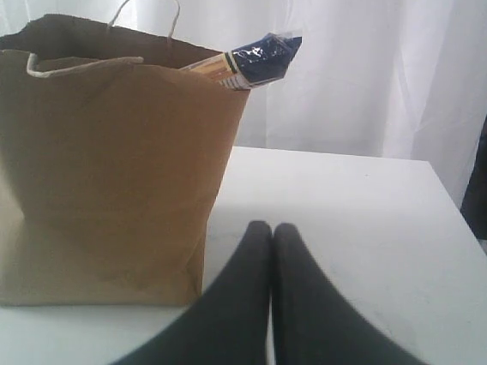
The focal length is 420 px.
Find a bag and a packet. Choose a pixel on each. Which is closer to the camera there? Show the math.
Bag: at (112, 168), depth ≈ 35.5 cm
Packet: at (253, 57), depth ≈ 41.4 cm
Depths: 35.5 < 41.4
Closer: bag
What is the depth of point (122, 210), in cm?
37.6
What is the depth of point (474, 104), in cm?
80.0
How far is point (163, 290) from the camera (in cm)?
42.7
